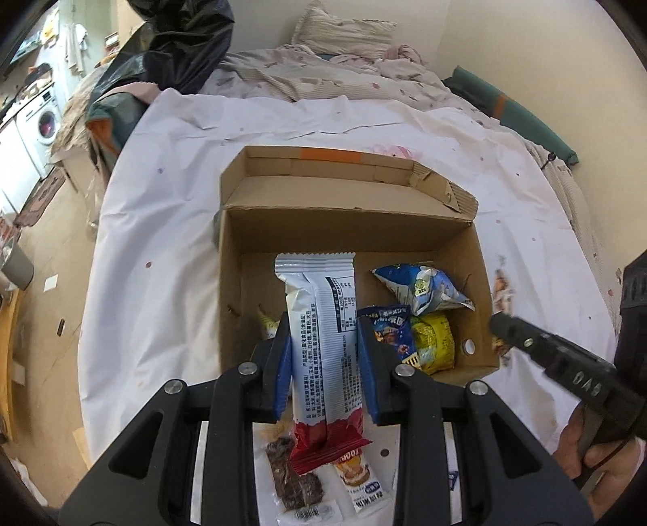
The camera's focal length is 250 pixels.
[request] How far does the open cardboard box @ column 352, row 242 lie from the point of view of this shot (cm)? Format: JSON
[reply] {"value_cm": 29.8}
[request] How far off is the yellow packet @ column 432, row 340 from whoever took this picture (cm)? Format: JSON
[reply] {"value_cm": 25.5}
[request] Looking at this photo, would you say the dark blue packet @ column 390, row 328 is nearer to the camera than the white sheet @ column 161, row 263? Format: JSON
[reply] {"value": true}
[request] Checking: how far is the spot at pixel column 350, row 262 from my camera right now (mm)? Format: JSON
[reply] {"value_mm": 125}
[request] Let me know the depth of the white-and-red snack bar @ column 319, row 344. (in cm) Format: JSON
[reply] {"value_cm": 10.0}
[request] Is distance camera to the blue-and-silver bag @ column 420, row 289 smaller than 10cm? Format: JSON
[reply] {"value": false}
